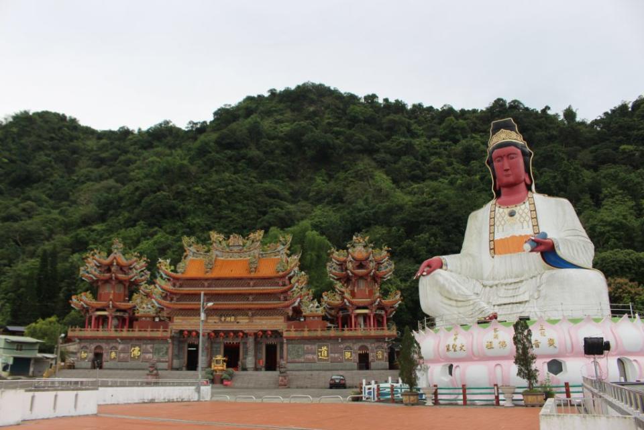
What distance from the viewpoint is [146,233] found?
62.0 meters

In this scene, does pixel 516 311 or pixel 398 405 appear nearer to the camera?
pixel 398 405

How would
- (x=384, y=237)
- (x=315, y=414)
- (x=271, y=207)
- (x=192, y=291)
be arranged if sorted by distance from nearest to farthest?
(x=315, y=414) → (x=192, y=291) → (x=384, y=237) → (x=271, y=207)

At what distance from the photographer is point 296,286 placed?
116 feet

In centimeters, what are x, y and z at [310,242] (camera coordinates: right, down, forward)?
(-106, 259, 5219)

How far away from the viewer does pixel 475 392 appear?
1797 centimetres

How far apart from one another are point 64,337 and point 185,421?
3670 cm

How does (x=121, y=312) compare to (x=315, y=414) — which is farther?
(x=121, y=312)

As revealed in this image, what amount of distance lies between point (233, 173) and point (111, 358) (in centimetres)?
4155

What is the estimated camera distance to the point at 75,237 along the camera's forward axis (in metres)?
63.2

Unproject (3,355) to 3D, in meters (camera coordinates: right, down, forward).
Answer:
(-21.14, 9.29, 36.31)

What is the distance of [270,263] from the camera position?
3697 cm

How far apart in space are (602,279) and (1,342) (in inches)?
1435

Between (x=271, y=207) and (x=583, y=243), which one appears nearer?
(x=583, y=243)

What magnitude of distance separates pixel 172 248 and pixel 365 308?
28472 millimetres

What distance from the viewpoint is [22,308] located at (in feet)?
163

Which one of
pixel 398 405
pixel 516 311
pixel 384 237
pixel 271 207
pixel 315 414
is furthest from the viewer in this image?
pixel 271 207

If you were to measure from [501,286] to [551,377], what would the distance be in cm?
491

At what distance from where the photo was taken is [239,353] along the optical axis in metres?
35.8

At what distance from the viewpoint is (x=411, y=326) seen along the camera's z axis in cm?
4284

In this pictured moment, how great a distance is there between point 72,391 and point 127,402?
4.79 m

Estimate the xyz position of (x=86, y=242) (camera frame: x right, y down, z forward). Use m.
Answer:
(-27.11, 3.20, 62.88)

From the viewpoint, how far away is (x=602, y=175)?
58031 millimetres
